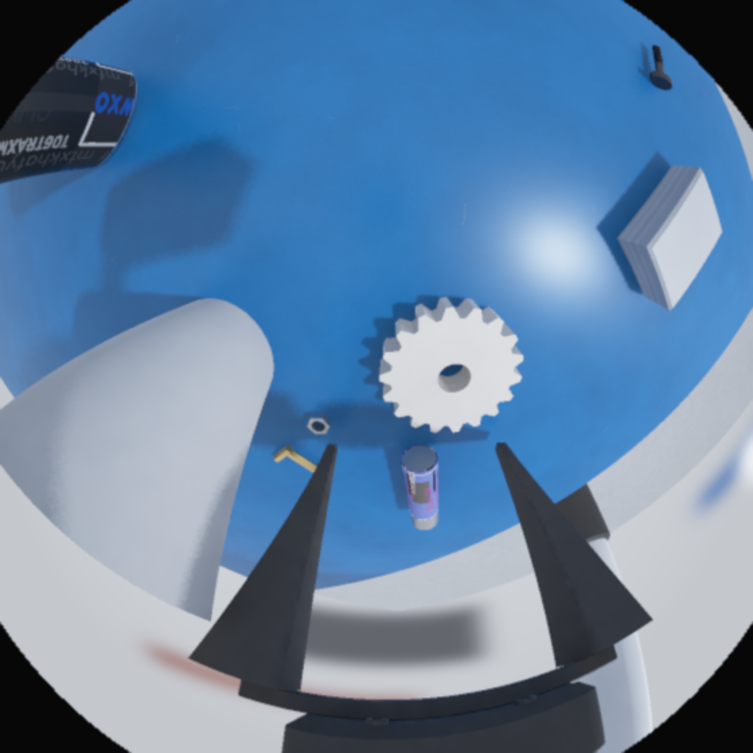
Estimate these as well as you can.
left-right and up-down from the tool axis to the battery (cm; positive means right and up) = [0.2, -1.7]
left-right and up-down from the tool axis to the gear (cm; count right and up as positive) = [0.4, 5.5]
left-right and up-down from the tool axis to the hex key (cm; count right and up as positive) = [-6.5, -1.5]
left-right and up-down from the tool axis to the block (cm; count right and up as positive) = [8.2, 10.6]
